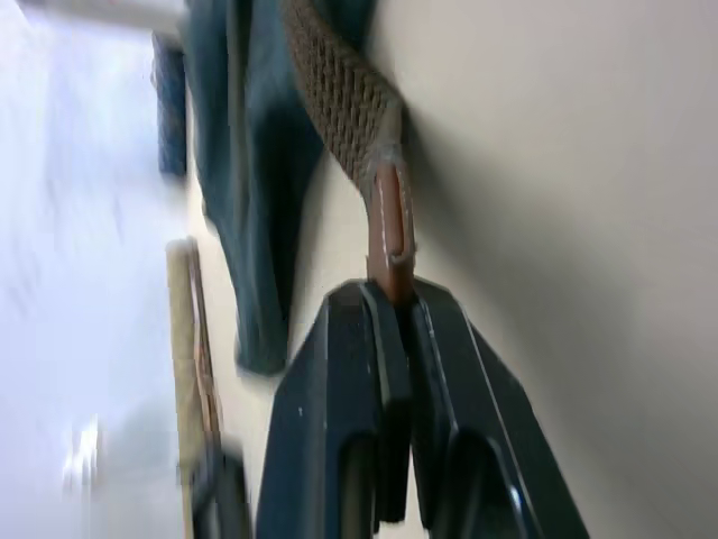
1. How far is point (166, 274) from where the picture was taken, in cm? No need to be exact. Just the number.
68
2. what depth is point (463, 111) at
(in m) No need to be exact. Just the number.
0.10
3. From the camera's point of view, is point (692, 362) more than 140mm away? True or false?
False.
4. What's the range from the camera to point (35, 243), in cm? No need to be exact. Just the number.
64
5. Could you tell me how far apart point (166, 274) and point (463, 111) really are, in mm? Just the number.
667
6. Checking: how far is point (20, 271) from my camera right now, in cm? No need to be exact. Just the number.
62
